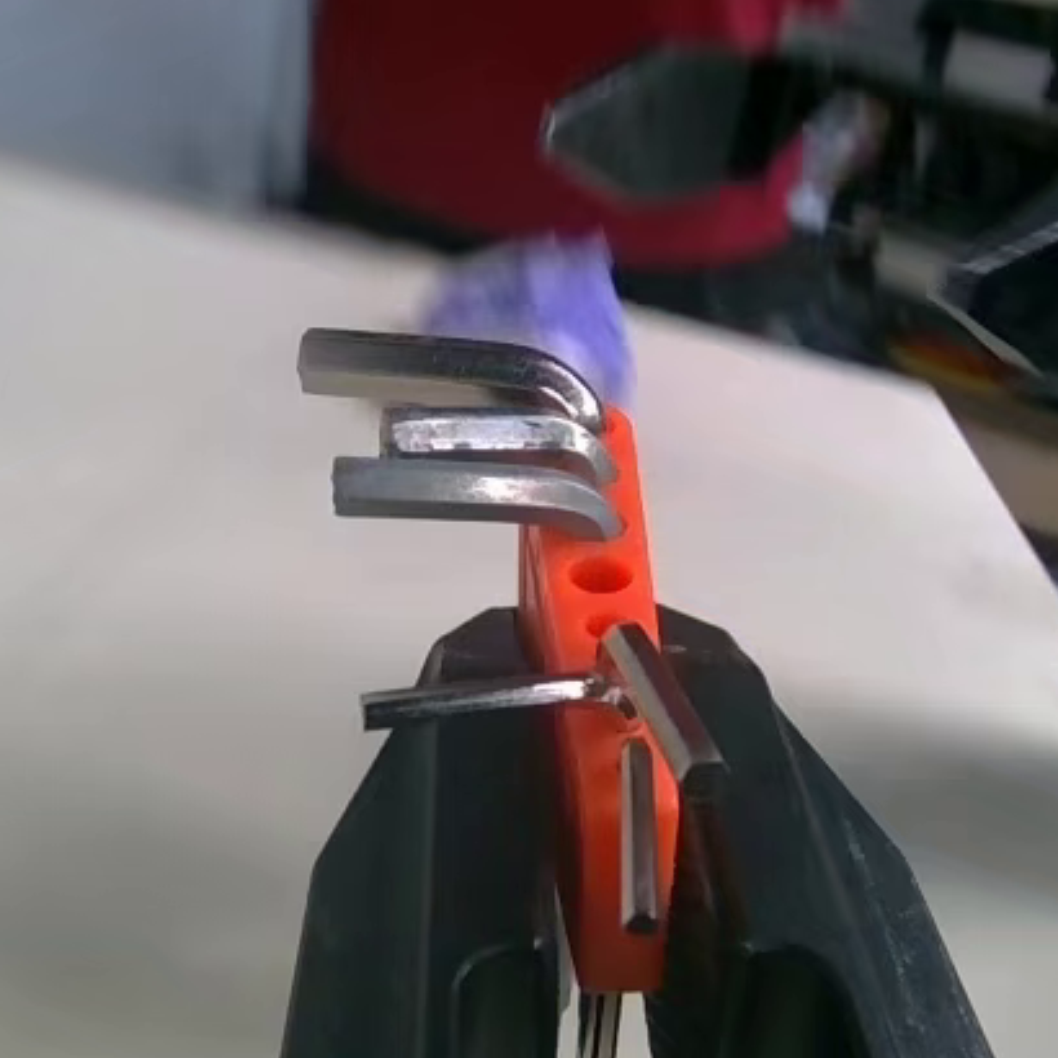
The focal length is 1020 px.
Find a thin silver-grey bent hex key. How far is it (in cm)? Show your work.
Location: (411, 370)
Edge pixels: (299, 353), (593, 393)
Apparent span = √((593 - 299)² + (393 - 353)²) = 297 px
Physical span ≈ 2.6 cm
Depth = focal length · physical span / apparent span = 1020 · 2.6 / 297 = 8.9 cm
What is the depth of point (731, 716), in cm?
7.4
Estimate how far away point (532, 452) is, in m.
0.084
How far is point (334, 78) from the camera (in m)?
0.767
